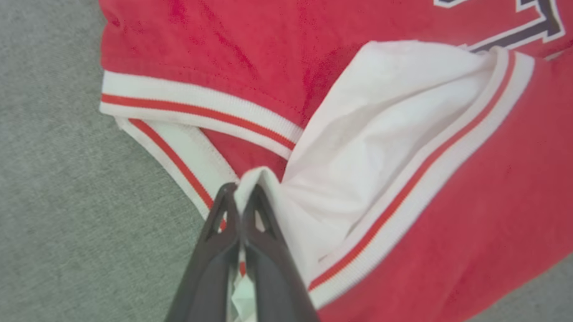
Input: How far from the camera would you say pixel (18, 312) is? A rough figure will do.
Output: about 142mm
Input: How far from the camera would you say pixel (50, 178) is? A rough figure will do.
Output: about 143mm
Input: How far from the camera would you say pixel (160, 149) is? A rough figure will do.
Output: about 137mm
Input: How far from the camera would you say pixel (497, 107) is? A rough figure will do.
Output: about 150mm
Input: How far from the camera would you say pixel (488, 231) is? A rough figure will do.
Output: about 154mm
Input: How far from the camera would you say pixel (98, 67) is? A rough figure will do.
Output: about 144mm
